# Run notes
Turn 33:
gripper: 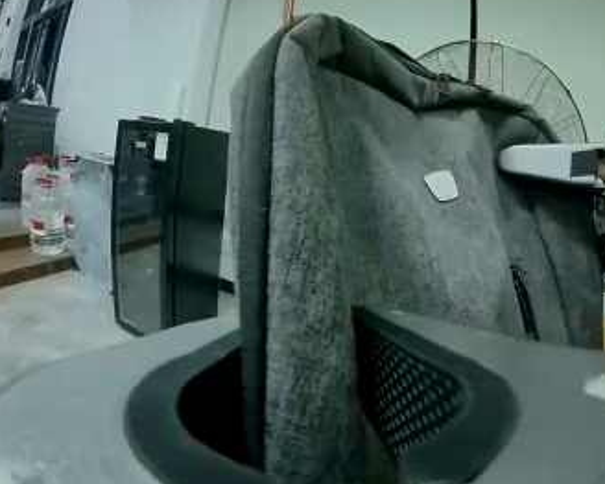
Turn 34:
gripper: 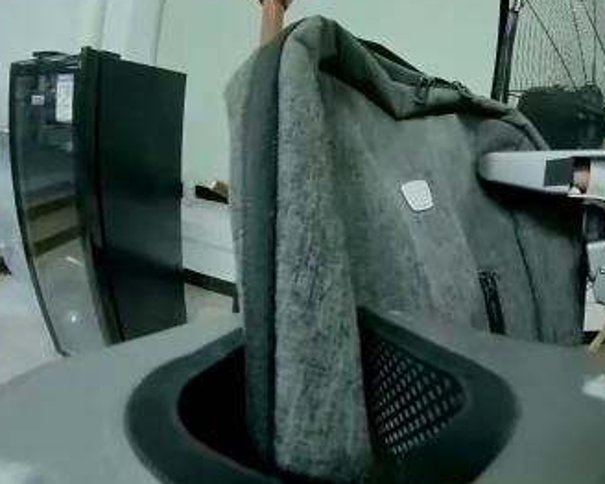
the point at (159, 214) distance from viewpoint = 85 cm
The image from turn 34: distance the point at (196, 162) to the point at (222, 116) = 29 cm
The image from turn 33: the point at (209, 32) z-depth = 152 cm
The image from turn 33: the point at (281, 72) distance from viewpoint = 9 cm
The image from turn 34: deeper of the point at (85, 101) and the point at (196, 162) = The point at (196, 162)
